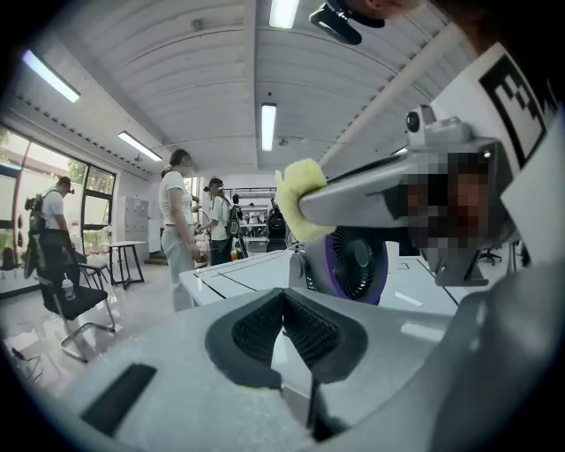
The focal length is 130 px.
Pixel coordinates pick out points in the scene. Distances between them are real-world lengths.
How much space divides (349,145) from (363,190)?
12.471 feet

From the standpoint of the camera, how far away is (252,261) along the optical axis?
2.034 ft

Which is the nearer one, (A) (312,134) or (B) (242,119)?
(B) (242,119)

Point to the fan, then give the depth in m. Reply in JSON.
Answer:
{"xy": [353, 264], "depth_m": 0.165}

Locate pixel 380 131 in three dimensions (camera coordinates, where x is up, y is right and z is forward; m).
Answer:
(2.024, 2.173, 2.229)

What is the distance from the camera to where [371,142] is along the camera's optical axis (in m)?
2.669

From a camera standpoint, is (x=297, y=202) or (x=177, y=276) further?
(x=177, y=276)

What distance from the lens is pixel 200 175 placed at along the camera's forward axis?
3.772 m

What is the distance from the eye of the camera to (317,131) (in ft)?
8.095

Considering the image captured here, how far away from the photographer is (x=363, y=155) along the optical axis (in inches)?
132.10

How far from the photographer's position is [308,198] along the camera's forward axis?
0.098 meters

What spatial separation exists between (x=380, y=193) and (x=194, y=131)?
3.285 m

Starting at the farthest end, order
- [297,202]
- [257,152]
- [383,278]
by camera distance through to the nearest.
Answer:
1. [257,152]
2. [383,278]
3. [297,202]

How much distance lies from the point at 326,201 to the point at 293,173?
0.037 m

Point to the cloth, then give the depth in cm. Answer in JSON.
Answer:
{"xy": [290, 196], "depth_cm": 11.4}

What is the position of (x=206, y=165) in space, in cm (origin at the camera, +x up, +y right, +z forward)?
(175.1, -233.2, 357.2)

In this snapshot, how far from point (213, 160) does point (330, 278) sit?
419.9 centimetres

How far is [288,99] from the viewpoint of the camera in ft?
5.444

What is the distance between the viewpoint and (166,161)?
9.474 ft
